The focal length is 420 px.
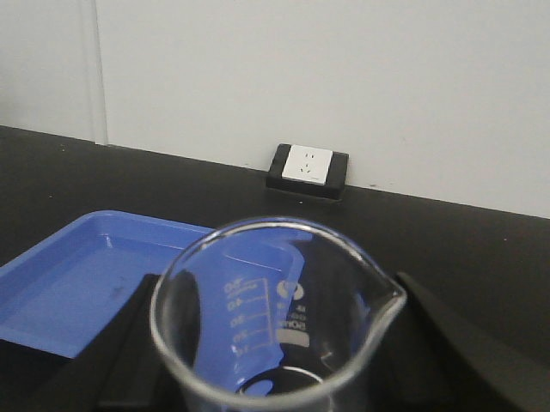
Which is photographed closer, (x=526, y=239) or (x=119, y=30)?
(x=526, y=239)

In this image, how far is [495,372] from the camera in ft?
0.230

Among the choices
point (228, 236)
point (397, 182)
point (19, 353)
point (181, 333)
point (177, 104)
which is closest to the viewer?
point (181, 333)

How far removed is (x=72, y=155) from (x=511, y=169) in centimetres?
88.4

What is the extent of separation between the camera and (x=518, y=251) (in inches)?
26.53

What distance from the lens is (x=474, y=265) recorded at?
2.047ft

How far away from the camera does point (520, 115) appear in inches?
29.87

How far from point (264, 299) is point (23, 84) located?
44.15 inches

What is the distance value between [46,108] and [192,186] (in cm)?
48.7

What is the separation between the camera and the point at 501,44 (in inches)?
28.71

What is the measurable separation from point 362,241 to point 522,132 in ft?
1.225

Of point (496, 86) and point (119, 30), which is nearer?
point (496, 86)

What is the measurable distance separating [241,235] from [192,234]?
482 millimetres

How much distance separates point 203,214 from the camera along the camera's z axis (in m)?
0.707

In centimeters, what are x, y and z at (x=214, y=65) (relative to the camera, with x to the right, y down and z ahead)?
(-12.4, -26.2, 88.0)

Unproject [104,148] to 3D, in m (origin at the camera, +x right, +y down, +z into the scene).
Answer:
(-0.388, -0.098, 0.975)

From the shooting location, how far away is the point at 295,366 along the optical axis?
117 millimetres

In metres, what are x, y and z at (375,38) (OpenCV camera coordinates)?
(0.184, -0.281, 0.780)

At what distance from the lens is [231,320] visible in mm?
121

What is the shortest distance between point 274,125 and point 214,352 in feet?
2.612

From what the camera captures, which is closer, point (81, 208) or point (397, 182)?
point (81, 208)

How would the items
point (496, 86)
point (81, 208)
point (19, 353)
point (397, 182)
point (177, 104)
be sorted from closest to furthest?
point (19, 353)
point (81, 208)
point (496, 86)
point (397, 182)
point (177, 104)

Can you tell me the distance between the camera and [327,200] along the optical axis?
31.76 inches
